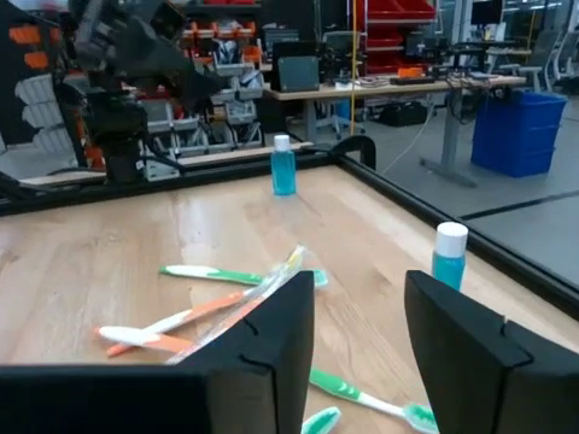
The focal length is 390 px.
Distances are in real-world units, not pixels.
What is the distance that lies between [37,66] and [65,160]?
0.56 m

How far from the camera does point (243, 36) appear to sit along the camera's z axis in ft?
7.02

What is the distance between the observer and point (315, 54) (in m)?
2.25

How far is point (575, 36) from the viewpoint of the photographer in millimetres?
4835

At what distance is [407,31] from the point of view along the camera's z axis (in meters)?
5.04

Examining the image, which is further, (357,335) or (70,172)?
(70,172)

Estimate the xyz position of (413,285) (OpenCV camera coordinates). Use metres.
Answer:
(0.031, 0.017, 0.096)

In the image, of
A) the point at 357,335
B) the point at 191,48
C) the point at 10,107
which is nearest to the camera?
the point at 357,335

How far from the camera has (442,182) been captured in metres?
2.96

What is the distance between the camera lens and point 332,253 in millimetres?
445

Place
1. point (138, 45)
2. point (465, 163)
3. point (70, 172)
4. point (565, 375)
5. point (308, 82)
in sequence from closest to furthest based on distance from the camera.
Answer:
point (565, 375) < point (138, 45) < point (70, 172) < point (308, 82) < point (465, 163)

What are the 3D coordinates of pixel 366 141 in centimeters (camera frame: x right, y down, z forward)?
(15.0, -14.6, 75.2)

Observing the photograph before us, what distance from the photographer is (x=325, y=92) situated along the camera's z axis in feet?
7.42

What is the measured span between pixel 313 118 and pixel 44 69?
5.276 feet

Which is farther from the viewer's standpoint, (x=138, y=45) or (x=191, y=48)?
(x=191, y=48)

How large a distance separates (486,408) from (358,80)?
8.819 feet

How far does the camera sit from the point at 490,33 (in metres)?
4.87

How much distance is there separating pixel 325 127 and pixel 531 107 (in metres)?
2.15

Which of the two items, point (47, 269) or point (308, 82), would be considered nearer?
point (47, 269)

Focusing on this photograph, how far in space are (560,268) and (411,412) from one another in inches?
80.40

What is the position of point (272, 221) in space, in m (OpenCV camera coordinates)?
(-0.022, 0.006, 0.532)

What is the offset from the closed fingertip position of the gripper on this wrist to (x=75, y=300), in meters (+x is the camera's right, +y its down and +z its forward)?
(-0.225, 0.062, 0.286)

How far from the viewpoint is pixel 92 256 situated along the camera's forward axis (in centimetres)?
47.4

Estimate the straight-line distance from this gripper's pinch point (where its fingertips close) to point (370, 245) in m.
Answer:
0.36

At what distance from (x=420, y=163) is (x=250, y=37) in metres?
1.91

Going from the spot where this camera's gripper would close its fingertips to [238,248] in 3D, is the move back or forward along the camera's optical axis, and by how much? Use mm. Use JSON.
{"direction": "forward", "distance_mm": 360}

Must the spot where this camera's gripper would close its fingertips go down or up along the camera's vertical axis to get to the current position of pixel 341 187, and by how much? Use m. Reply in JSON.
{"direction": "up", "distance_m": 0.067}
